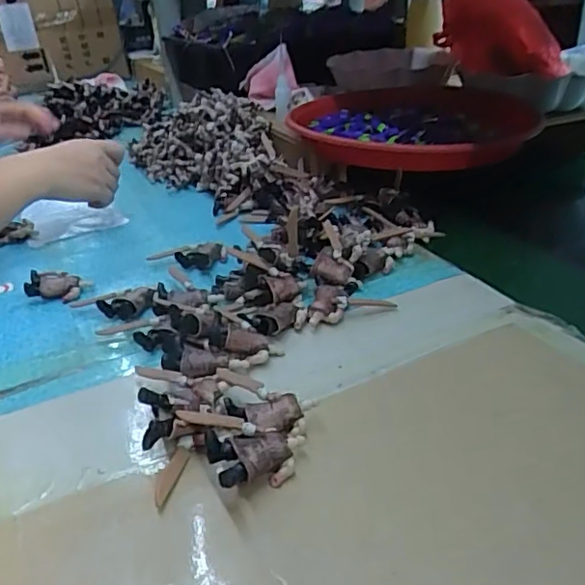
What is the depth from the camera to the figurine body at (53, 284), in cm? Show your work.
Edges: (25, 282), (83, 291)
Physical span across the line of sight ≈ 5.7 cm
Span in the image = sqrt((83 - 25)^2 + (291 - 282)^2) = 59 px
Focal length ≈ 590 px
Distance from the camera = focal length * physical span / span in the image = 590 * 5.7 / 59 = 57.0 cm
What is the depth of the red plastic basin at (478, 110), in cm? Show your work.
Edges: (286, 124), (542, 124)
Physical span across the line of sight ≈ 30.2 cm
Span in the image = 542 - 286 = 256 px
Distance from the camera = focal length * physical span / span in the image = 590 * 30.2 / 256 = 69.6 cm
